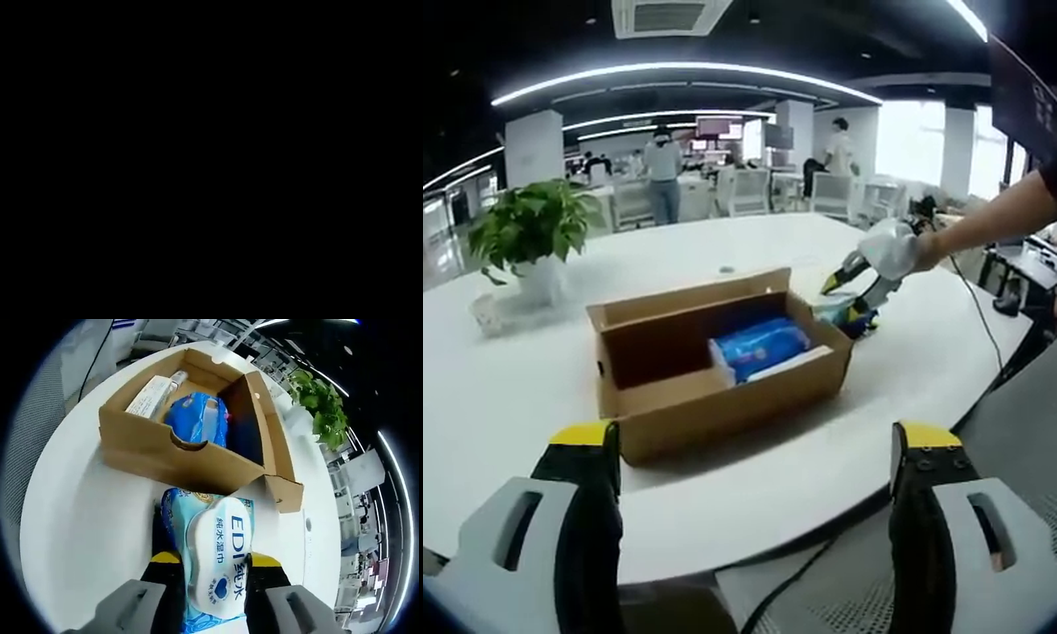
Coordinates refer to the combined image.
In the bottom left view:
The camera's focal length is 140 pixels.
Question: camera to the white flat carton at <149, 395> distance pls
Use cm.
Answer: 11.5

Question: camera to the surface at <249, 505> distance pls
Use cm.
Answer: 13.6

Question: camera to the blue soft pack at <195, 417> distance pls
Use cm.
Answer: 13.8

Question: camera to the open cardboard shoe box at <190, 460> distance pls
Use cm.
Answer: 11.5

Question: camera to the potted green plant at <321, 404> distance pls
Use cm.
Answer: 34.5

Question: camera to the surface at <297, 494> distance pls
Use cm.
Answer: 14.7

